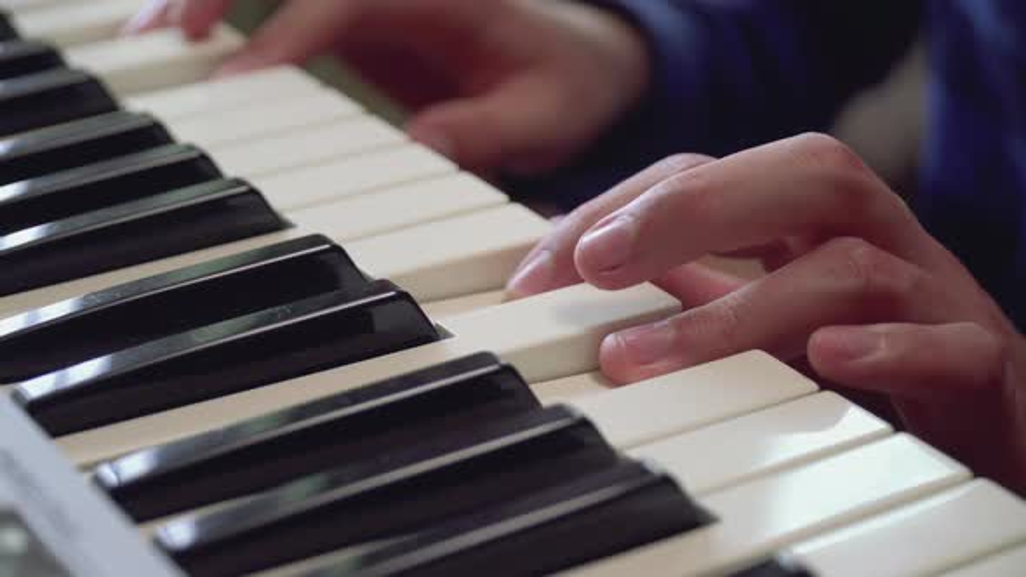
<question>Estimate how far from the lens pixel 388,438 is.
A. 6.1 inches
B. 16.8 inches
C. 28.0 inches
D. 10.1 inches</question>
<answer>B</answer>
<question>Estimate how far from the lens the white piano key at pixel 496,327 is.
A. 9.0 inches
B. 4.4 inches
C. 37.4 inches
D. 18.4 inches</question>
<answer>D</answer>
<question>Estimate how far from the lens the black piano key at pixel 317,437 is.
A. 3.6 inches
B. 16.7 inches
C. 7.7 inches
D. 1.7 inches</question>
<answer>B</answer>
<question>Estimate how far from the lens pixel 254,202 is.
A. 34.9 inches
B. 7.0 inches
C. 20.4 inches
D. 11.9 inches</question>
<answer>C</answer>
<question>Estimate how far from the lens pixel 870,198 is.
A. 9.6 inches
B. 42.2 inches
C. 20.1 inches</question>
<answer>C</answer>
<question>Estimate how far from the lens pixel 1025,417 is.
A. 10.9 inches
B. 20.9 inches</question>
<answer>B</answer>
